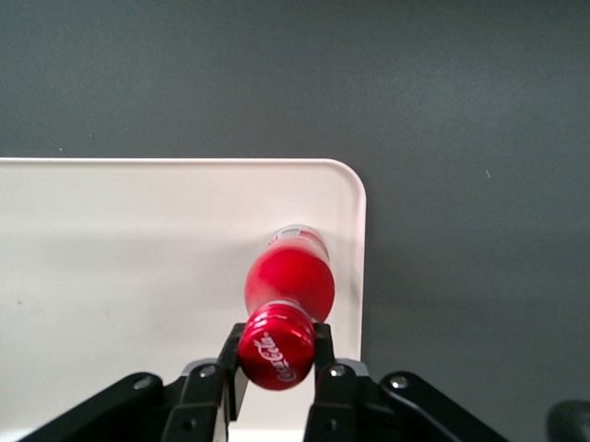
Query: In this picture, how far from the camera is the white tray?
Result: That's 307 mm.
